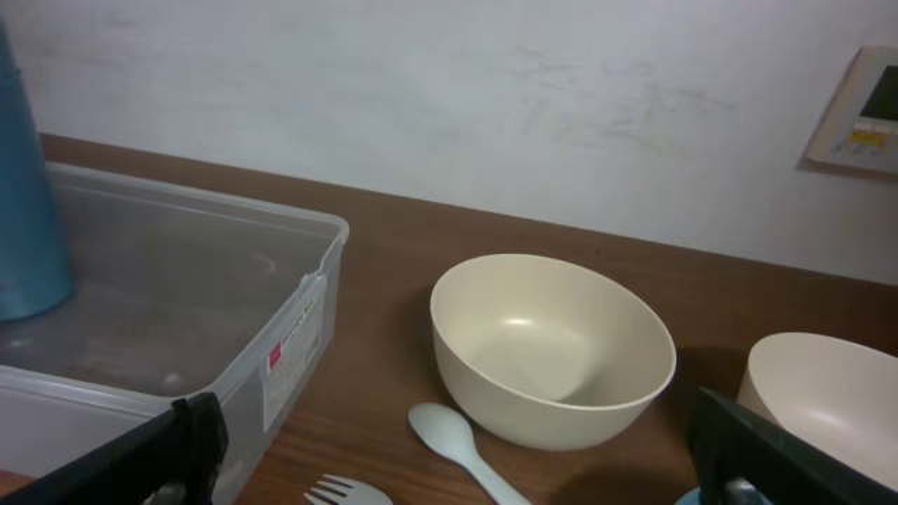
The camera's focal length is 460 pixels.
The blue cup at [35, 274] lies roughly 38.9 cm from the fingertips.
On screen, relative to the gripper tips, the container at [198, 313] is higher.
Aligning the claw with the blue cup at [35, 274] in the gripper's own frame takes 30.6 cm left and 8.4 cm down.
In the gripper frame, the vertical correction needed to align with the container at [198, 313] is 12.8 cm down.
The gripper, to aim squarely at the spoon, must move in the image down.
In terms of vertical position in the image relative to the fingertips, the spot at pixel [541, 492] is further down.
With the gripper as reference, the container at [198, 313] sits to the left.
